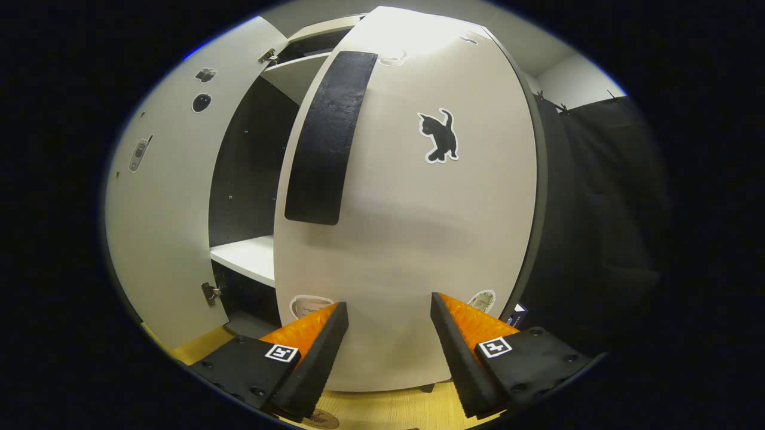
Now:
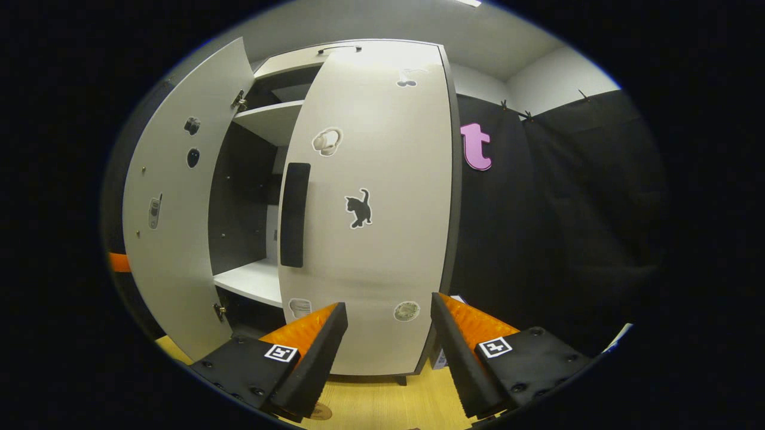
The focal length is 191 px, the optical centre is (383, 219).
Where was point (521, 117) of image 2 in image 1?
[558, 109]
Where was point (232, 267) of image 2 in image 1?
[236, 240]
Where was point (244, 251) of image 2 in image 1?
[254, 221]
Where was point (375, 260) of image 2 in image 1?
[459, 218]
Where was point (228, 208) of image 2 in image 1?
[239, 165]
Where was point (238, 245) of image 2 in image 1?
[247, 214]
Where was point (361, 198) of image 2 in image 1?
[442, 120]
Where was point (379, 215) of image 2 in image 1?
[468, 149]
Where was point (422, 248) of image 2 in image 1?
[520, 206]
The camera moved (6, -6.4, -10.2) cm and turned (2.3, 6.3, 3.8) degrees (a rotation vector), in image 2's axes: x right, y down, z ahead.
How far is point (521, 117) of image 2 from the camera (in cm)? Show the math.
Same point in image 1: (558, 109)
Lens distortion: too large to triangulate
Depth by eye ≈ 82.1 cm
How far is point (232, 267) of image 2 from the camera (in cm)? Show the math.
Same point in image 1: (236, 240)
Lens distortion: too large to triangulate
Depth by eye ≈ 40.5 cm
